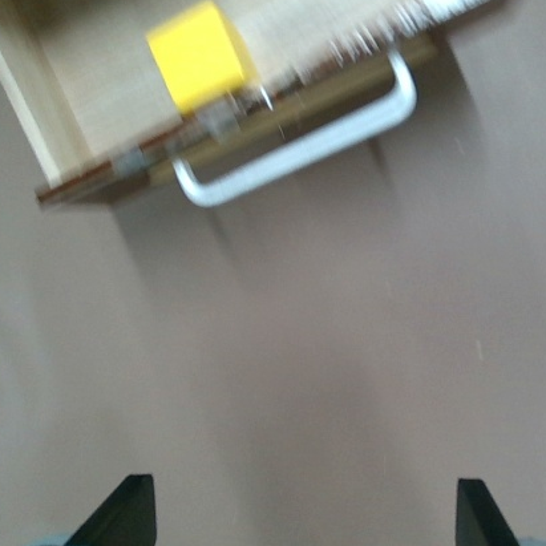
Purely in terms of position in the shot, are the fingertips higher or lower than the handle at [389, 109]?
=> Lower
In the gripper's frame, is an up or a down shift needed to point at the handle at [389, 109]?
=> Up
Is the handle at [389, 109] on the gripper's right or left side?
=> Right
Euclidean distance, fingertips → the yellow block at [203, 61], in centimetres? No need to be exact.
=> 27 centimetres
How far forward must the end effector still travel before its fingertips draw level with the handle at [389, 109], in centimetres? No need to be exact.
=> 17 centimetres
